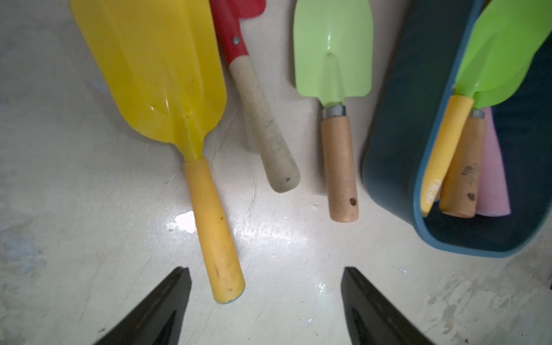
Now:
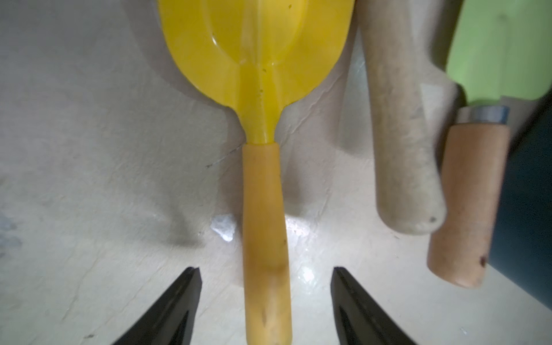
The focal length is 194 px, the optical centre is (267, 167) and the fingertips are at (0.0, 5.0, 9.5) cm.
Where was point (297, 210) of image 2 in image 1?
[236, 200]
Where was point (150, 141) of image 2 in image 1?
[124, 174]
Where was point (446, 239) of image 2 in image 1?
[330, 194]
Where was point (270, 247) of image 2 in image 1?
[211, 223]
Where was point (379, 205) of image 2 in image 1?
[267, 180]
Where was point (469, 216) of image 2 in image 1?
[337, 175]
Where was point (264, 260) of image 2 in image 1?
[209, 232]
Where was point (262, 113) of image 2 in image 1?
[190, 141]
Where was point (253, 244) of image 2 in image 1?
[200, 223]
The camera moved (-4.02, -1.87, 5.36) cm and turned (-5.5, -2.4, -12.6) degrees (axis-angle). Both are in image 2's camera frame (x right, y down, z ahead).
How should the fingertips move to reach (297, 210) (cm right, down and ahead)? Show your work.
Match in image 1: (236, 200)
Lens distortion: small
Without the rotation = (236, 200) rotated by (5.5, 2.4, 12.6) degrees = (240, 175)
Disparity in x = 240 − 297 = -57 px
Pixels from centre = 240 − 267 = -27 px
Depth = (focal length × move right − pixels from centre × move ahead) ÷ disparity = (194 × (-4.02) − (-27) × 5.36) ÷ (-57) = (-779.88 − (-144.72)) ÷ (-57) = -635.16 ÷ (-57) = 11.1 cm
Right of the camera ≈ 1.8 cm
Down from the camera ≈ 2.3 cm
Offset = (right, down, depth) − fingertips = (1.8, 2.3, 11.1) − (0.0, 5.0, 9.5) = (1.8, -2.7, 1.6) cm
Between the fingers? no
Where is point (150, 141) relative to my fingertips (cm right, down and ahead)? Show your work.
Match in image 1: (124, 174)
Lens distortion: small, but non-square pixels can throw off triangulation
Depth by eye ≈ 8.7 cm
Right of the camera = (x − centre x) × depth ÷ focal length = (150 − 267) × 8.7 ÷ 194 = -5.2 cm
Down from the camera = (y − centre y) × depth ÷ focal length = (141 − 167) × 8.7 ÷ 194 = -1.2 cm
Offset = (right, down, depth) − fingertips = (-5.2, -1.2, 8.7) − (0.0, 5.0, 9.5) = (-5.2, -6.2, -0.8) cm
Between the fingers? no
